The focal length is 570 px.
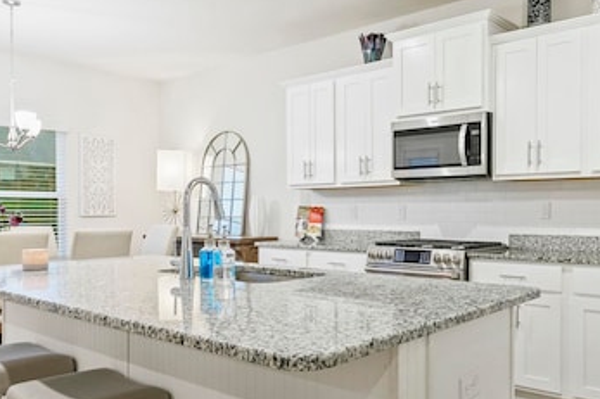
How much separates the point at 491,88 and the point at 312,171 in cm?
171

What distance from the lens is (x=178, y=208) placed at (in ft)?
21.4

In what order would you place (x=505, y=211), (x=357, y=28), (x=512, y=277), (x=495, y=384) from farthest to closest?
(x=357, y=28), (x=505, y=211), (x=512, y=277), (x=495, y=384)

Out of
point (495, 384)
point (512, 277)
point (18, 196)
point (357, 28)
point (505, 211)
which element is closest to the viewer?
point (495, 384)

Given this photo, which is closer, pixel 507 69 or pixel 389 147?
pixel 507 69

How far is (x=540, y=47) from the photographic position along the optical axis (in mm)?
3305

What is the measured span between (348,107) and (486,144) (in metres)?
1.28

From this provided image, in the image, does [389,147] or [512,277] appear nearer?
[512,277]

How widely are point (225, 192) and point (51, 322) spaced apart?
11.7 feet

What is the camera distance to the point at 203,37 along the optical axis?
17.0ft

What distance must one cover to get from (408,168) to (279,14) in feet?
5.45

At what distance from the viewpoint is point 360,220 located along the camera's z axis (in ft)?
15.6

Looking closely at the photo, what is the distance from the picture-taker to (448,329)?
1.38 metres

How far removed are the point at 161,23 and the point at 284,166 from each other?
62.6 inches

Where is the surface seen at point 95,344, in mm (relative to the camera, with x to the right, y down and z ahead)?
(-731, 532, 2171)

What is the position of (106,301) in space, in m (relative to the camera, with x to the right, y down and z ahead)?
(-0.54, 0.29, 1.68)

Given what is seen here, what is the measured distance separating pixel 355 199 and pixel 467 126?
4.79ft

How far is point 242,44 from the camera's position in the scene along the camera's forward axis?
537cm

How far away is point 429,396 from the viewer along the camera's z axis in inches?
52.2

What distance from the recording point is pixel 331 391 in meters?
1.36

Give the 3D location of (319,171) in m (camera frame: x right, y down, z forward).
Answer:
(0.17, -0.22, 4.67)

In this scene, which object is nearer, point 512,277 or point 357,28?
point 512,277

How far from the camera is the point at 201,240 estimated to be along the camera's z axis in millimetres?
5769
